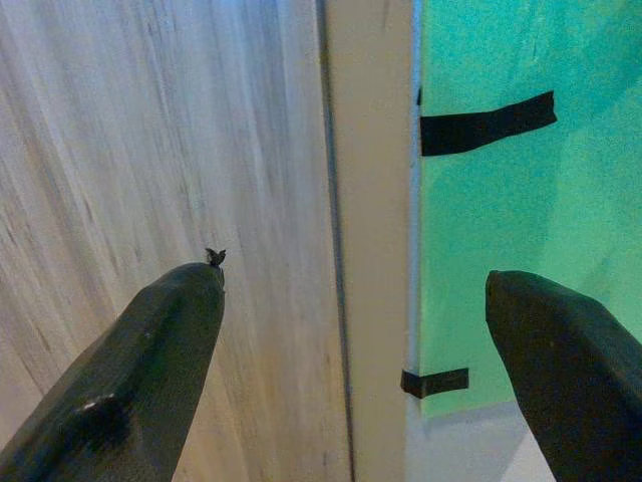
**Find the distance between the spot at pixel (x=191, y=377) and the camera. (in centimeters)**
7.9 centimeters

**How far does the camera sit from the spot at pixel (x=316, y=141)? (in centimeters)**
35.9 centimeters

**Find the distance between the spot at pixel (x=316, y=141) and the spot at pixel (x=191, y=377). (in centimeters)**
30.3 centimeters

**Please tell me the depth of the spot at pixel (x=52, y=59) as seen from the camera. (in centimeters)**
28.9 centimeters

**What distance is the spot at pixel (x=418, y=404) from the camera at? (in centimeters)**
27.5 centimeters

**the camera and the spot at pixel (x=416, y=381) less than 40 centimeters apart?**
Yep

